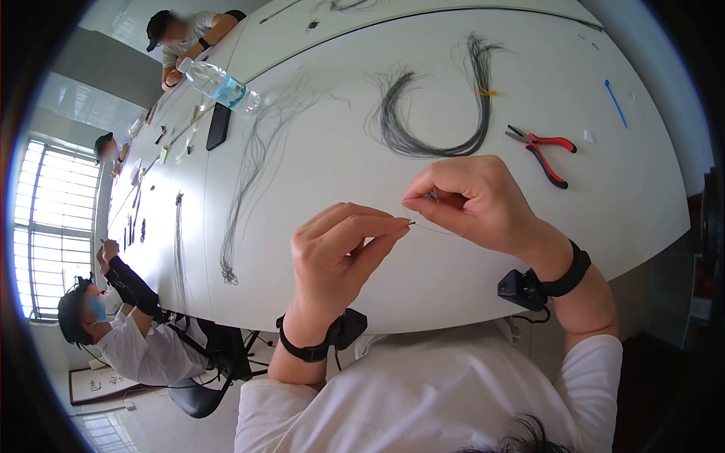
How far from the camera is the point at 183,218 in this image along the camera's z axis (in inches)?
19.52

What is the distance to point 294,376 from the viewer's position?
0.26 meters

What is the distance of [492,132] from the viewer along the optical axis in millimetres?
283

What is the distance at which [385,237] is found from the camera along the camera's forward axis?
185mm

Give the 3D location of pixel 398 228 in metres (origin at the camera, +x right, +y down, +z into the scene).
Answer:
(0.025, 0.002, 0.185)

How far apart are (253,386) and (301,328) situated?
0.499 ft

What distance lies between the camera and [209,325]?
82.0 cm

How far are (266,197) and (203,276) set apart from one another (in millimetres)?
272

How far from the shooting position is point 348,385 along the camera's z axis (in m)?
0.21

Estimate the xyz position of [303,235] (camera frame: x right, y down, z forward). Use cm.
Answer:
(-5.1, 0.7, 17.7)

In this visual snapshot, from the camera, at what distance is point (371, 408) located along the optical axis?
0.573 ft

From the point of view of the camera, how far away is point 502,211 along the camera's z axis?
153 mm

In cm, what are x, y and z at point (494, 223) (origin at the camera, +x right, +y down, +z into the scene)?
(9.7, -0.2, 15.9)

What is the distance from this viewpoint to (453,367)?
209 millimetres

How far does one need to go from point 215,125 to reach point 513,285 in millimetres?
697
